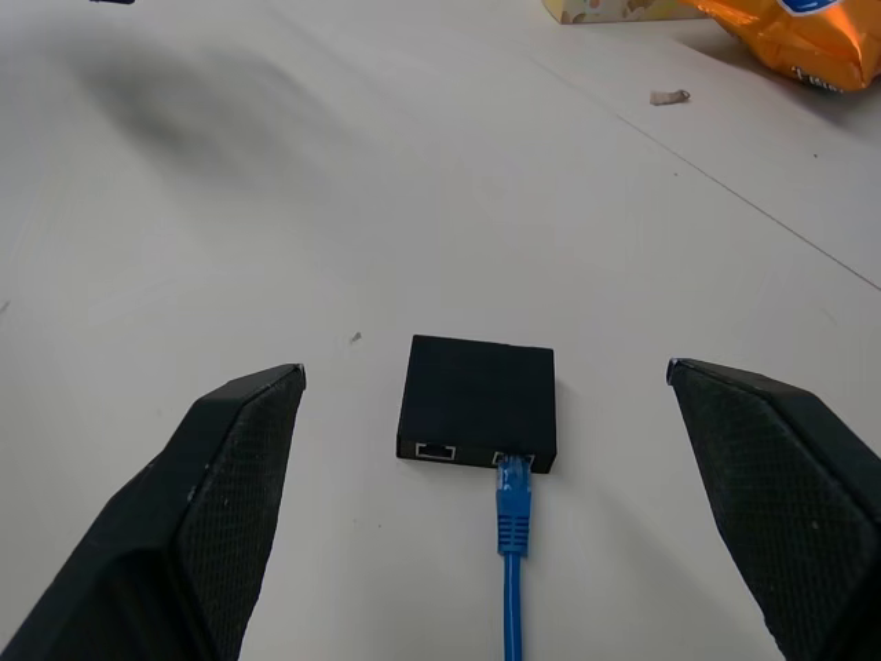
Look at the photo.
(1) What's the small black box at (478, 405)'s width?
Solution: It measures about 5.3 cm.
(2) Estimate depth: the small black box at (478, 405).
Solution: 19.1 cm, roughly.
